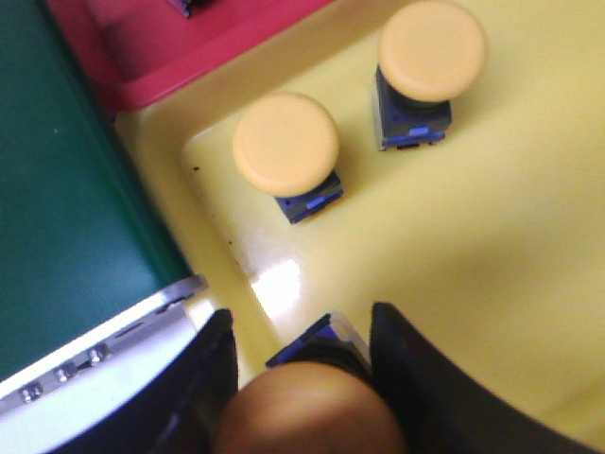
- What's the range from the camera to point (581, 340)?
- Roughly 21.8 cm from the viewpoint.
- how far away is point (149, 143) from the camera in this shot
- The depth is 22.0 cm.
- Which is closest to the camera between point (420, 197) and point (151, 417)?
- I'd say point (151, 417).
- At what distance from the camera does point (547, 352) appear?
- Depth: 21.9 cm.
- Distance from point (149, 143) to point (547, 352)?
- It comes to 21.0 cm.
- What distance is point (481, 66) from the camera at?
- 16.7 cm or so.
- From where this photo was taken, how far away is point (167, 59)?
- 25.4 cm or so.
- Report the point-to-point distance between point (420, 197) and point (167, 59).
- Close to 15.4 cm.
